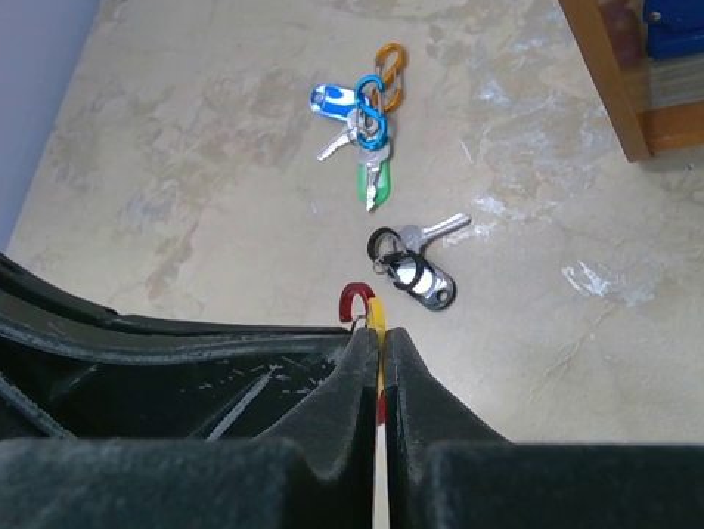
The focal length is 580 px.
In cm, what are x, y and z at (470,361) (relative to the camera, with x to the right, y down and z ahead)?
(6.3, 5.2, 30.6)

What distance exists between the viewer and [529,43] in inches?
13.44

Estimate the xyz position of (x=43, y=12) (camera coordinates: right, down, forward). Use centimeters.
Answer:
(-35.1, -28.7, 68.3)

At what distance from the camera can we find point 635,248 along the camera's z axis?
0.273 m

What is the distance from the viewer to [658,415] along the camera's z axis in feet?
0.810

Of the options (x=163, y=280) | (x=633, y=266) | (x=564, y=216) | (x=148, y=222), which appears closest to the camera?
(x=633, y=266)

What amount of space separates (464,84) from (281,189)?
5.91 inches

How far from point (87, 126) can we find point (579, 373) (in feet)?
1.832

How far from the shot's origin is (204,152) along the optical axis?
1.618 ft

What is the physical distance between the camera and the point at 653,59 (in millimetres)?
286

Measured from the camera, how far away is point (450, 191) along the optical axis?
34.3cm

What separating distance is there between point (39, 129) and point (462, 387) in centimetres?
61.4

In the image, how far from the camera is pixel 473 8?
37.4 cm

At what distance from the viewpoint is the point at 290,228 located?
0.411 m

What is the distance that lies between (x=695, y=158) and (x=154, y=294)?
0.394m

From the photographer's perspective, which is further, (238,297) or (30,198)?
(30,198)

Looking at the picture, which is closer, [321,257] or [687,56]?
[687,56]

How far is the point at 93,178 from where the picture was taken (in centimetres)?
58.7

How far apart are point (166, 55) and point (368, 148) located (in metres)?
0.300

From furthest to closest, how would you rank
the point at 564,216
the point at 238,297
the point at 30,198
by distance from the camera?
the point at 30,198 > the point at 238,297 > the point at 564,216

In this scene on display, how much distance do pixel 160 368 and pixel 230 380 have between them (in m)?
0.021

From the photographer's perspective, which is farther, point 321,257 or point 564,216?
point 321,257

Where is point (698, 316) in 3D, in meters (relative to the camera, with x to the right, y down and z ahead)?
(0.156, 0.023, 0.249)
